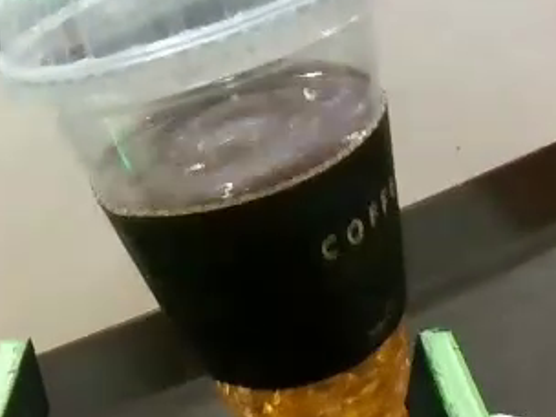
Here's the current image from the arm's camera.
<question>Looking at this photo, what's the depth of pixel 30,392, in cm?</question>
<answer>~12.1 cm</answer>
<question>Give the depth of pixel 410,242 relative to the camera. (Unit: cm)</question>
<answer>~26.2 cm</answer>
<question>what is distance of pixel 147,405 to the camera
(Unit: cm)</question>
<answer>~24.8 cm</answer>
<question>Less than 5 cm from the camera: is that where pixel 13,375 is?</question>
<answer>no</answer>
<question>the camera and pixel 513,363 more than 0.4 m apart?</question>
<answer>no</answer>
